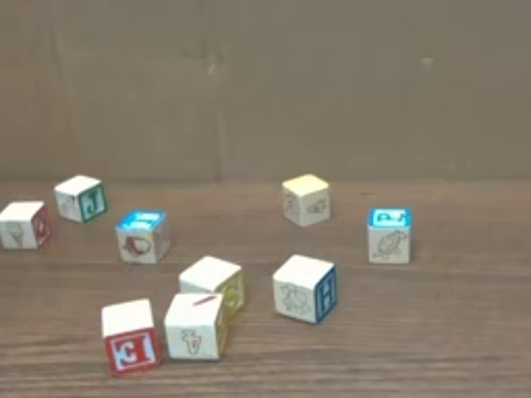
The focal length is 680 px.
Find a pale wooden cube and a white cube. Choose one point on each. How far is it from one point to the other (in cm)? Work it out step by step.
Pale wooden cube: at (308, 202), depth ~ 54.3 cm
White cube: at (308, 274), depth ~ 43.3 cm
Difference in the image plane ~ 4.6 cm
Depth difference = 54.3 - 43.3 = 11.0 cm
Straight-line distance = sqrt(difference in the image plane**2 + depth difference**2) = sqrt(4.6**2 + 11.0**2) = 11.9 cm
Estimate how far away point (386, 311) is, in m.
0.440
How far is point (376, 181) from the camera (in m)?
0.624
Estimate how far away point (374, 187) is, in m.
0.612
